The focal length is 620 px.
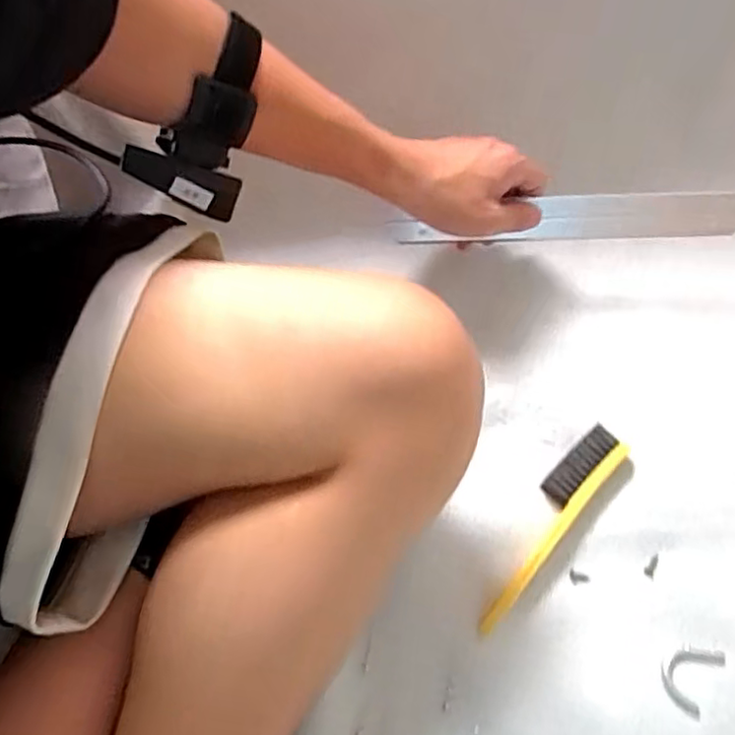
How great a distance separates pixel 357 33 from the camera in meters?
0.48

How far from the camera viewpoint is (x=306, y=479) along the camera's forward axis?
31.4cm

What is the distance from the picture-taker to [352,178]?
0.41 metres

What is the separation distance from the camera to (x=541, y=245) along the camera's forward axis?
51.4cm

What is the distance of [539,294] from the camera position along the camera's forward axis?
50.8 centimetres

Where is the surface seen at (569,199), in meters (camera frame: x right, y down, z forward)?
(0.149, -0.124, 0.466)

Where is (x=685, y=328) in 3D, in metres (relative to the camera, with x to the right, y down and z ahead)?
(0.257, -0.031, 0.508)

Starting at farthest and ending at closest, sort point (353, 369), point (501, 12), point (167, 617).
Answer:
point (501, 12) > point (167, 617) > point (353, 369)

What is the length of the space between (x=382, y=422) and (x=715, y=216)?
34.1 cm

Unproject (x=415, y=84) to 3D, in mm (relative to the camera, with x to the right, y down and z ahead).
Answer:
(40, -235, 528)

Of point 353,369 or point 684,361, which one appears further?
point 684,361

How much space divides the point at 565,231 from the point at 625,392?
134 mm

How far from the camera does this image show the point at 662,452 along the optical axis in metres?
0.47

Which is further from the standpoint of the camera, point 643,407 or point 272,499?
point 643,407

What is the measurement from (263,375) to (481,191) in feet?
0.68

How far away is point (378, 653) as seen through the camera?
40.3 cm

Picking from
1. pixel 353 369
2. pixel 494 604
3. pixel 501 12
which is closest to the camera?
pixel 353 369

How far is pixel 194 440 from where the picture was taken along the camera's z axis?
1.013 ft

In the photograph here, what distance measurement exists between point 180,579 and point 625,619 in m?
0.30

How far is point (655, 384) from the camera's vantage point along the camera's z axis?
0.49 m

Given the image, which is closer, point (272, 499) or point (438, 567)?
point (272, 499)

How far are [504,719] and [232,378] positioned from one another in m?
0.28

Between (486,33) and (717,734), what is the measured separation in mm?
516
